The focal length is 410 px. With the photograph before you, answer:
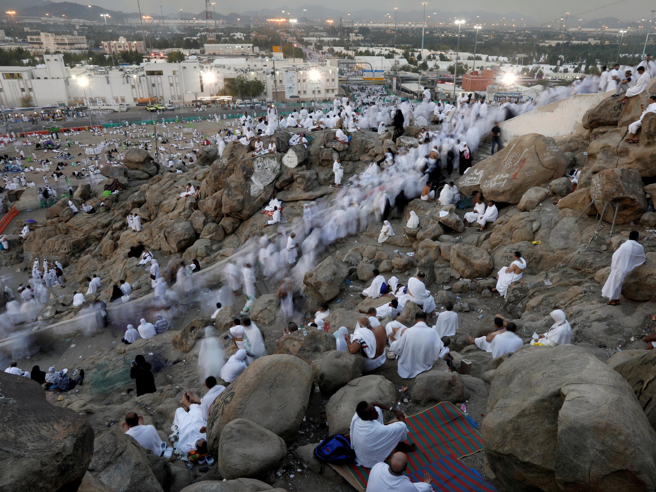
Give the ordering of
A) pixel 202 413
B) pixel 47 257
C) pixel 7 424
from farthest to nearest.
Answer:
pixel 47 257 > pixel 202 413 > pixel 7 424

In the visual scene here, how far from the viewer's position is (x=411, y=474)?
13.2 feet

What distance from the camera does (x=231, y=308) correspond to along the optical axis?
9996mm

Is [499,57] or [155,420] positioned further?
[499,57]

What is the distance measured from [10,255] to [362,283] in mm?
18282

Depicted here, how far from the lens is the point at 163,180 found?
1901 centimetres

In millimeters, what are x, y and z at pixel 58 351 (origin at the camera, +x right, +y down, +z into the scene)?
(-7473, 2919, 11417)

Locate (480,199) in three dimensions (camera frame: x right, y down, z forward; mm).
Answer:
(4186, -1270, 11321)

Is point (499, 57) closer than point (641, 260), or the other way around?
point (641, 260)

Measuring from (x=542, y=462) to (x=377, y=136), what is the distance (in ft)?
48.2

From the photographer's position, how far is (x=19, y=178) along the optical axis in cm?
2793

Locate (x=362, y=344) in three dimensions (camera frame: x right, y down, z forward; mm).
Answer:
(484, 1364, 5681)

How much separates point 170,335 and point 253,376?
20.3 ft

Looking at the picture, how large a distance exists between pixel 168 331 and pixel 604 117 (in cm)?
1278

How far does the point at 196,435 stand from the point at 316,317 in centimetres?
347

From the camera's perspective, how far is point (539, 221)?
934 cm

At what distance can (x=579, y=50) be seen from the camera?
6205cm

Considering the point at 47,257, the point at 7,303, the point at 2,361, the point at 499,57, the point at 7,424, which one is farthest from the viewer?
the point at 499,57

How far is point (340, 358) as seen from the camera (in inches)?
216

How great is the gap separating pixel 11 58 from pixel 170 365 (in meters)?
92.0

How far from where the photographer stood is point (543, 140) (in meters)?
10.7

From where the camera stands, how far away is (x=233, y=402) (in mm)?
4650
